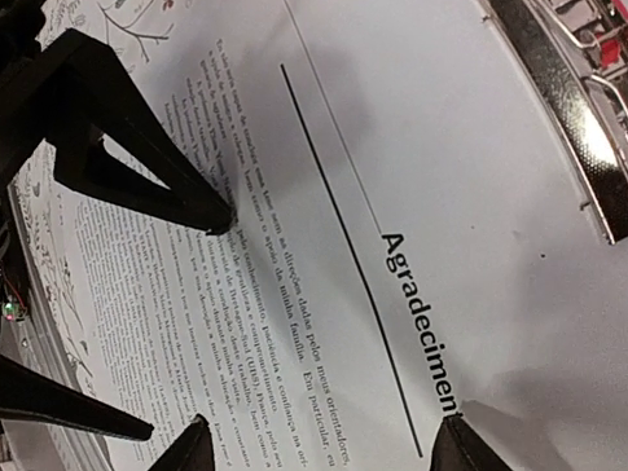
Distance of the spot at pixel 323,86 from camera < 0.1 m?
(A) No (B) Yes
A
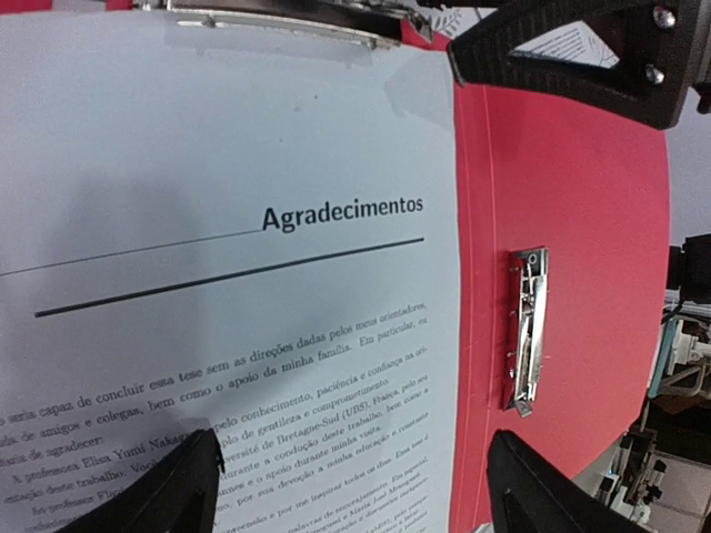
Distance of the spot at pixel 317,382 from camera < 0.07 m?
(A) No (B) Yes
A
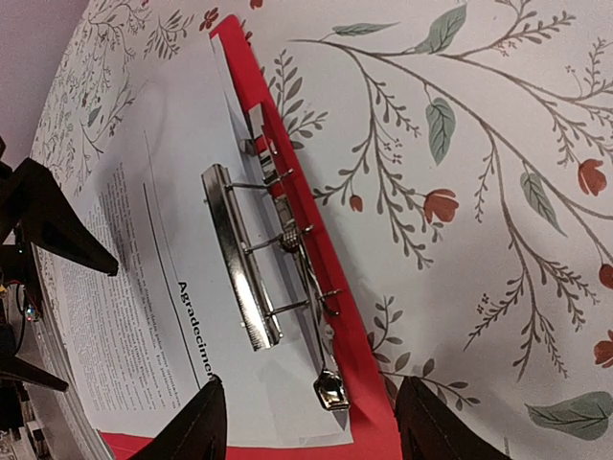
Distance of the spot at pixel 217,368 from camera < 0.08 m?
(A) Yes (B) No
B
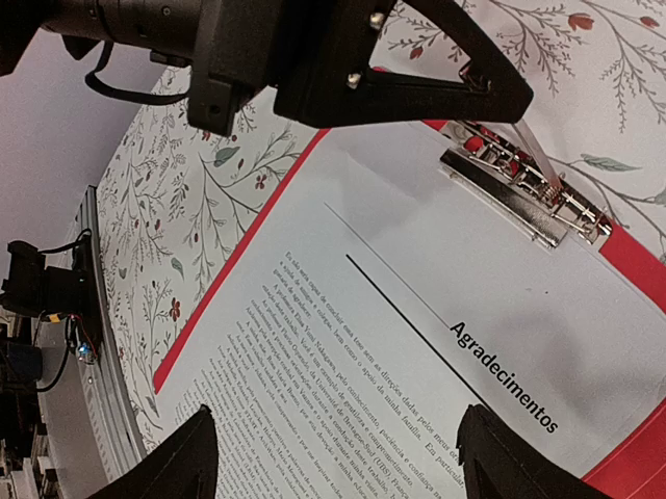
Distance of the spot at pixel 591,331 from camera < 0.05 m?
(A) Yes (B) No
B
